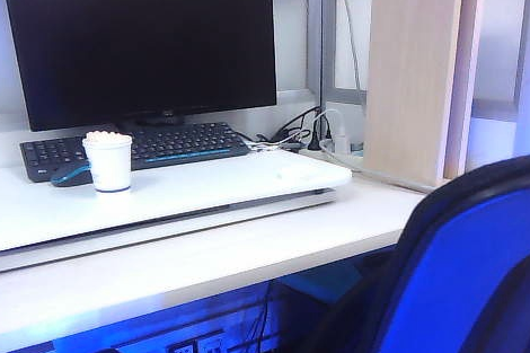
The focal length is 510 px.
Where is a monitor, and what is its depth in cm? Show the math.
Location: (127, 35)
Edge pixels: (13, 41), (272, 27)
Span in pixels = √((272 - 13)² + (41 - 27)²) = 259 px
Actual span ≈ 56.4 cm
Distance from the camera = focal length × actual span / span in pixels = 510 × 56.4 / 259 = 111.1 cm
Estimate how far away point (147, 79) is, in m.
1.11
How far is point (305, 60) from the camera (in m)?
1.44
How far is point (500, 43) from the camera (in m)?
0.96
